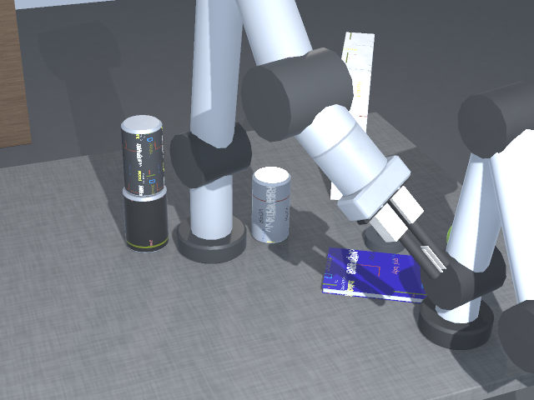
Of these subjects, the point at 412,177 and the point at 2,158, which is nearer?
the point at 412,177

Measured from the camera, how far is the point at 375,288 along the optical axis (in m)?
1.445

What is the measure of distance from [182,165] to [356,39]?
0.479m

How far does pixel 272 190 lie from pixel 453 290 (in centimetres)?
37.5

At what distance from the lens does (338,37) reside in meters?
5.222

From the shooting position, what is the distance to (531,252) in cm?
109.0

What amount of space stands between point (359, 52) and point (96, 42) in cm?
363.4

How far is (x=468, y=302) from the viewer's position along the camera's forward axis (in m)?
1.312

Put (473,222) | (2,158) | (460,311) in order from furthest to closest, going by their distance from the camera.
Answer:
(2,158), (460,311), (473,222)

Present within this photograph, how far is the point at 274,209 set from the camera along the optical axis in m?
1.533

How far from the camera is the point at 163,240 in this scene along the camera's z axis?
5.044 feet

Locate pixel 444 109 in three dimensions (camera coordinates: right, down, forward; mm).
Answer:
(862, -440, 4367)

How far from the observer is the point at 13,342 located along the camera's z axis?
132.5 centimetres

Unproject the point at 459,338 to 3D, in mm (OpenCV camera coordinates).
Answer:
(282, 204, 1317)

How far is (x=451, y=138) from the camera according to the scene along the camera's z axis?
4.088 meters

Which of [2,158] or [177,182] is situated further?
[2,158]

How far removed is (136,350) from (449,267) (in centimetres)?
46.9
